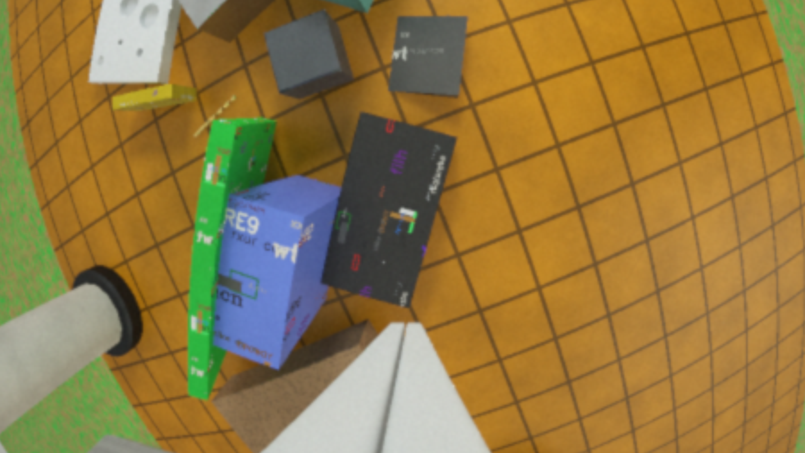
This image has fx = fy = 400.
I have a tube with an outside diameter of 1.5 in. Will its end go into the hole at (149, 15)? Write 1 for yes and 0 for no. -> 0
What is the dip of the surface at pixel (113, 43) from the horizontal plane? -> 1 degree
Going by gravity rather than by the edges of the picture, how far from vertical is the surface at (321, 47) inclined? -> 89 degrees
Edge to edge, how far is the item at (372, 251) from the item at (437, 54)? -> 0.8 in
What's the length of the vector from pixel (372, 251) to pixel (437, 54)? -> 5.3 in
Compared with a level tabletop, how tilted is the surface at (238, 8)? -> 90 degrees
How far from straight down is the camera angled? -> 13 degrees
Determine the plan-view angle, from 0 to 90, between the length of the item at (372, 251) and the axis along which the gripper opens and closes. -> 74 degrees
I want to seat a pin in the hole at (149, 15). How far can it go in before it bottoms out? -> 0.3 in
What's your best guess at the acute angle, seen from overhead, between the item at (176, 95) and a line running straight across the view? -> 3 degrees
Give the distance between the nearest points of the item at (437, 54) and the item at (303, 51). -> 1.0 in
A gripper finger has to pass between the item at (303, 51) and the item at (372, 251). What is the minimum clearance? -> 1.1 in
